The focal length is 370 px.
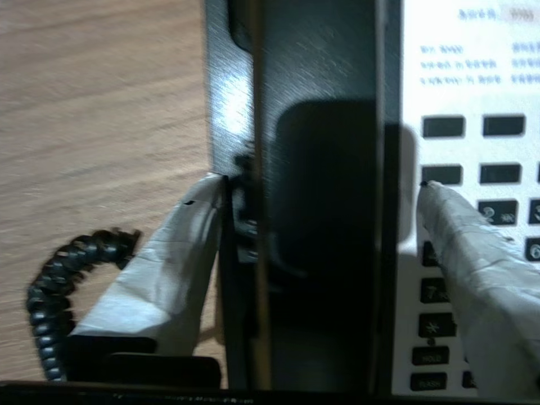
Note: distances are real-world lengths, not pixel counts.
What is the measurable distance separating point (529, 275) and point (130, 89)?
0.182m

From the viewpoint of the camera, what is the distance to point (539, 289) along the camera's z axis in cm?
6.5

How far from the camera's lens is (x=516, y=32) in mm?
127

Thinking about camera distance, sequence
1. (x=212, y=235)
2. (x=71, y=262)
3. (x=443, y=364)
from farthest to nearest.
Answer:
1. (x=71, y=262)
2. (x=443, y=364)
3. (x=212, y=235)

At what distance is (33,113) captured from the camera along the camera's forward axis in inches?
7.39

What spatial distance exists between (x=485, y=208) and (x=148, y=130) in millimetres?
154

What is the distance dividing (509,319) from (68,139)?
0.198 m

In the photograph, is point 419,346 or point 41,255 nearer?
point 419,346

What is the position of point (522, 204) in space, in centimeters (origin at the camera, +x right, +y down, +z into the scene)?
(8.9, 0.1, 12.2)

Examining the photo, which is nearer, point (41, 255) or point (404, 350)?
point (404, 350)

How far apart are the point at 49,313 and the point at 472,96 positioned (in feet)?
0.686

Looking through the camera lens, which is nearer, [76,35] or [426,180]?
[426,180]

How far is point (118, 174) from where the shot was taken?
188 millimetres

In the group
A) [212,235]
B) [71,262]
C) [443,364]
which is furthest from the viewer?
[71,262]

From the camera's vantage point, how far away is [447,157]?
11.6cm

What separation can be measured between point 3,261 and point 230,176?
0.499 feet

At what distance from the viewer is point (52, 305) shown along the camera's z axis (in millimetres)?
180

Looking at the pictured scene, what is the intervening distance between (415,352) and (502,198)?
60 mm

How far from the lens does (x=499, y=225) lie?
4.50 inches

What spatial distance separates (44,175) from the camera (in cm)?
18.9

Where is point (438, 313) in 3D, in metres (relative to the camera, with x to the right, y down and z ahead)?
(0.056, 0.037, 0.117)

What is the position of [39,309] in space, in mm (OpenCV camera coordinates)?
(-111, 52, 180)

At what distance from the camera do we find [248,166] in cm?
11.2
